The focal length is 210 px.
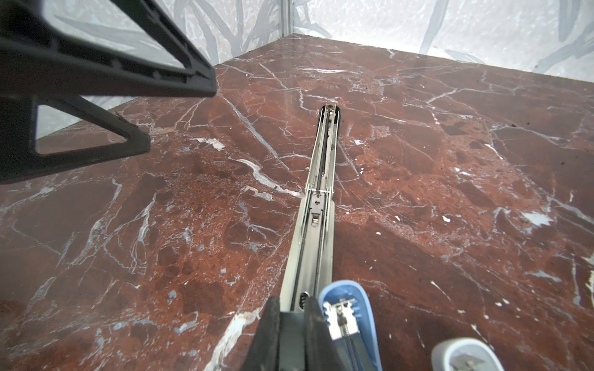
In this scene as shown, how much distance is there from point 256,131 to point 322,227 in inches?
7.11

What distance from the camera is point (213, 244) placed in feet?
0.589

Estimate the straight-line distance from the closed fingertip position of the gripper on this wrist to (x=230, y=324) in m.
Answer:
0.070

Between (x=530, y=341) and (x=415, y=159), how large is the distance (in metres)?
0.163

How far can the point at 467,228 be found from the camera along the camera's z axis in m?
0.181

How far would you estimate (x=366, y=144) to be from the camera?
0.860ft

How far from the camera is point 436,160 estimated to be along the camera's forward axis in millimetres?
238

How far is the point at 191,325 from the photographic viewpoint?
14.1 cm

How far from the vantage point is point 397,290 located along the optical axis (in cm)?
15.0

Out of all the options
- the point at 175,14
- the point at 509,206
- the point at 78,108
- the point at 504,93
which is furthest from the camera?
the point at 175,14

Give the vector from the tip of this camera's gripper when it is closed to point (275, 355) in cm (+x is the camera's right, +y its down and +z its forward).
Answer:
(-0.3, -0.3, -3.1)

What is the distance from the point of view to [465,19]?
42.2cm

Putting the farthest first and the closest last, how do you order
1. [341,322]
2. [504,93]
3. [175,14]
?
[175,14]
[504,93]
[341,322]

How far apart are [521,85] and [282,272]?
48.8 cm

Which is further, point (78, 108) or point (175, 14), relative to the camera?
point (175, 14)

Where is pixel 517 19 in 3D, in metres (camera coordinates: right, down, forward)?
(0.418, -0.287, 0.383)

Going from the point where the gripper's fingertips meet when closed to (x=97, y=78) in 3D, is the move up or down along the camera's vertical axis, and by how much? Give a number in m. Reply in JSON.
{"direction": "up", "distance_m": 0.082}

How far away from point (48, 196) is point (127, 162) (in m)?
0.078

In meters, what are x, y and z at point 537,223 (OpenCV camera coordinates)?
(0.215, 0.030, 0.181)

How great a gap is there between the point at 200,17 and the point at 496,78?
0.594m

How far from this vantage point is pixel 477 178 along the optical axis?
0.715 feet

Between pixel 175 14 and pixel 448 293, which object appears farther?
pixel 175 14

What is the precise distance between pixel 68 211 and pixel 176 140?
129mm

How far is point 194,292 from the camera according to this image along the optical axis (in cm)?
15.4

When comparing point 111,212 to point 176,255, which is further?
point 111,212

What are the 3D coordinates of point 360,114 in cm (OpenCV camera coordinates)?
(10.4, -10.0, 30.8)

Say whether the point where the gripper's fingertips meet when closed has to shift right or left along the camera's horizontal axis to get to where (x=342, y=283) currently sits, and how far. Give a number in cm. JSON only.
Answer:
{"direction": "right", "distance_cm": 2.9}
